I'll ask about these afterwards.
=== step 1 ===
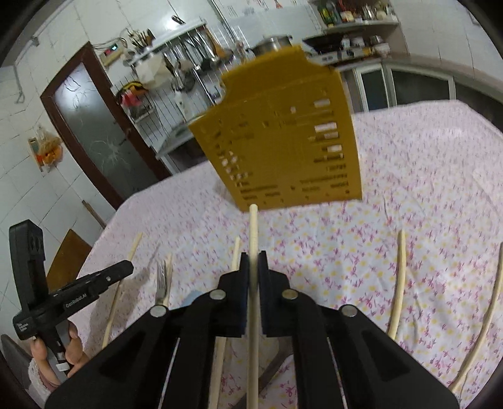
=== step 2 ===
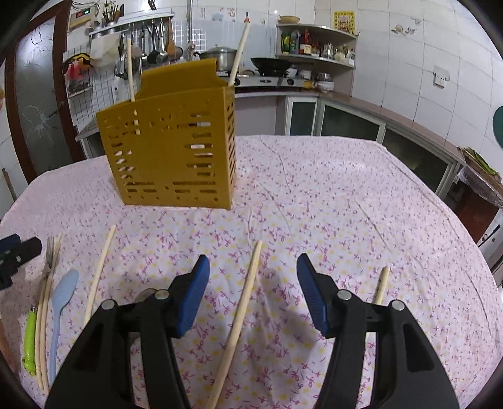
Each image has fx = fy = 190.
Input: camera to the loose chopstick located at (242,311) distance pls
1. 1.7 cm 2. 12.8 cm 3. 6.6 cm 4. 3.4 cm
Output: 2
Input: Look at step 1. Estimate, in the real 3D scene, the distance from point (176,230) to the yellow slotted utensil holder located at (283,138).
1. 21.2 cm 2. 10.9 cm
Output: 1
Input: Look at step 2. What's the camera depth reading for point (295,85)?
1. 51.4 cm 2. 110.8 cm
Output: 2
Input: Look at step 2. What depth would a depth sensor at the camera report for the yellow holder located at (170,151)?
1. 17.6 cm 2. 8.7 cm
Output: 1
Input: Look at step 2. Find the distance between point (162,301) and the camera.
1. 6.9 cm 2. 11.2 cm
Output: 1
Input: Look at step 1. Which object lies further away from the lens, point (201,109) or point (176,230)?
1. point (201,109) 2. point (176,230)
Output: 1
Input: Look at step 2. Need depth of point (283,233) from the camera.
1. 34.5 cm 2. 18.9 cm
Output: 2
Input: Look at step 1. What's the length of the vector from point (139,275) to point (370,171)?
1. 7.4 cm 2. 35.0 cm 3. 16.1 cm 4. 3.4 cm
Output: 2
